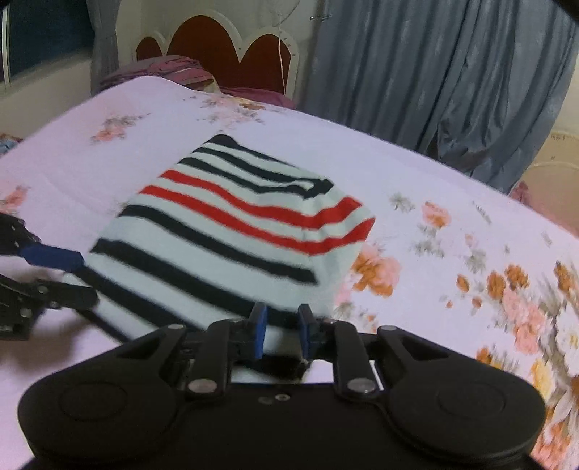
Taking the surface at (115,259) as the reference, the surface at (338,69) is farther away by 102.1 cm.
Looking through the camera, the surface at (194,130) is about 41.4 cm away.
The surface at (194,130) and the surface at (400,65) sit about 123.9 cm from each other.
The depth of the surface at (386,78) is 116.1 cm.
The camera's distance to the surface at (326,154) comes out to 42.0 cm.
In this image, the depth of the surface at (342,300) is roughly 22.3 cm.
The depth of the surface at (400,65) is 108.8 cm.
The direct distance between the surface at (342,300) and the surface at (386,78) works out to 139.9 cm.
